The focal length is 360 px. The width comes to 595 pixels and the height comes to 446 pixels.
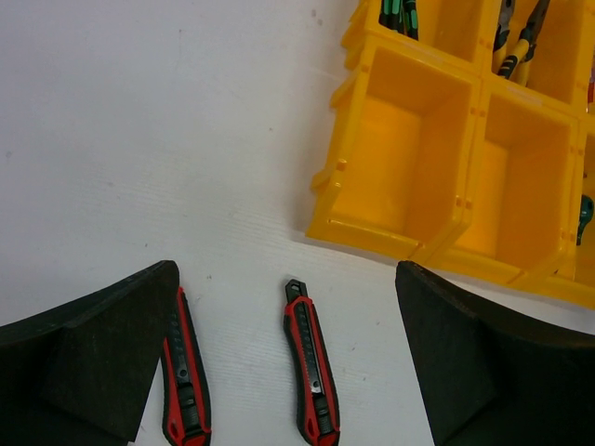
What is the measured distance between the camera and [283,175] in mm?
353

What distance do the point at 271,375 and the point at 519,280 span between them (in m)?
0.265

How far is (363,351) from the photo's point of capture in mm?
360

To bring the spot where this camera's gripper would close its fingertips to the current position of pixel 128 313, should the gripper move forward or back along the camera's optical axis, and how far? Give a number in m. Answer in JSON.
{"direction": "back", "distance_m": 0.042}

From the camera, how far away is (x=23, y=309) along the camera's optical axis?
0.286 metres

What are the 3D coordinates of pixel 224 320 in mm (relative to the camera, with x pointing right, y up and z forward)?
(-68, -83, 327)

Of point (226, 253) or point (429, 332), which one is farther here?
point (226, 253)

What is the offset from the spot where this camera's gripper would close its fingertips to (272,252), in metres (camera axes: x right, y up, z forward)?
(-0.020, -0.007, 0.195)

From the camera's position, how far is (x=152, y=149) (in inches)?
12.73

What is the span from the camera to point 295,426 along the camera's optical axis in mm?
336

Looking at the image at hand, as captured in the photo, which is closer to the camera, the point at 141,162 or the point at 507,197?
the point at 141,162

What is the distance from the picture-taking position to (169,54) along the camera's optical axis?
33.5 centimetres

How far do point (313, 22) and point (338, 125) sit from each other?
0.127 metres

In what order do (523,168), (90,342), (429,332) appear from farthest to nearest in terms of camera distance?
(523,168) > (429,332) > (90,342)

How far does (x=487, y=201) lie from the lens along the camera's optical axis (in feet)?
1.348

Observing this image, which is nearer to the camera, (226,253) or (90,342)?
(90,342)

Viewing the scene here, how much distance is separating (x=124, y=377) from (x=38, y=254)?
0.249 meters

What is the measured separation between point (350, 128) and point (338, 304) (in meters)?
0.168

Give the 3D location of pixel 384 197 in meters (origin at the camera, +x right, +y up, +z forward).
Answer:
(0.088, 0.032, 0.377)

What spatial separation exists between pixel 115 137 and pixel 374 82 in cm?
24.6

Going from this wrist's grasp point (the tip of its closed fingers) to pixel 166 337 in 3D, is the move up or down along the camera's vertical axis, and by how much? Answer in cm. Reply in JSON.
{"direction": "down", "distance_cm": 7.4}

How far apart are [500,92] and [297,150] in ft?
0.647

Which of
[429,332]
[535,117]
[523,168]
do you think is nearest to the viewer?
[429,332]

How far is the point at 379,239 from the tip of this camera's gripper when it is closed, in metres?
0.198

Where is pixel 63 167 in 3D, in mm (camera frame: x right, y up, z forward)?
(-199, 51, 303)

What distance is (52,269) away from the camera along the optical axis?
0.965 ft

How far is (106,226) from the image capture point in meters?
0.308
